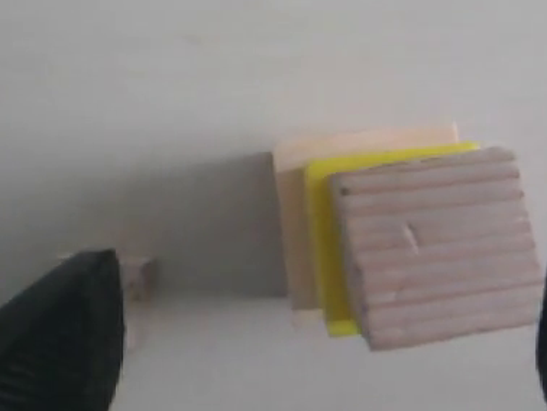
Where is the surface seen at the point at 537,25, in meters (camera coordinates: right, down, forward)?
(0.146, -0.099, 0.376)

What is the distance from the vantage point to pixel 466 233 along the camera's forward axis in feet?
0.621

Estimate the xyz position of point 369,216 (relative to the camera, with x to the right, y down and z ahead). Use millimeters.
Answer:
(26, 3, 190)

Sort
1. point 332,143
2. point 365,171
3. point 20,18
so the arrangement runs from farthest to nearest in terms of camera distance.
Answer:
1. point 20,18
2. point 332,143
3. point 365,171

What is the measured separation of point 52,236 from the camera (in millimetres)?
379

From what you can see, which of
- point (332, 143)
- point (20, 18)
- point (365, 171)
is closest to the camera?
point (365, 171)

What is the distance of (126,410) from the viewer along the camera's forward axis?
0.382 meters

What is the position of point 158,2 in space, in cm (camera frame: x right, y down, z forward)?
(-6.1, -10.8, 37.6)

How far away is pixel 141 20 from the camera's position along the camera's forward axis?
376mm

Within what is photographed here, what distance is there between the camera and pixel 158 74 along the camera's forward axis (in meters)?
0.377

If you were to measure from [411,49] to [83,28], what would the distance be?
0.175 meters

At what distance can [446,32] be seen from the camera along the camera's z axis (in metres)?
0.376

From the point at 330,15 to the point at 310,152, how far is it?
112mm

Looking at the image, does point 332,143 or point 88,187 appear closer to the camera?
point 332,143

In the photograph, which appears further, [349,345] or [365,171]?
[349,345]

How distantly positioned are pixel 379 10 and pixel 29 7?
0.184m

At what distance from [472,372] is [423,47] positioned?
0.174 m

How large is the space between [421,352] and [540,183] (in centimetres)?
11.0

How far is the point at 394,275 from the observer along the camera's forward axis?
19.0 centimetres

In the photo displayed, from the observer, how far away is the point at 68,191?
14.90 inches

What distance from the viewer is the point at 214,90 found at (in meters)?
0.377

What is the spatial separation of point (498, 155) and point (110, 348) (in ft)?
0.382
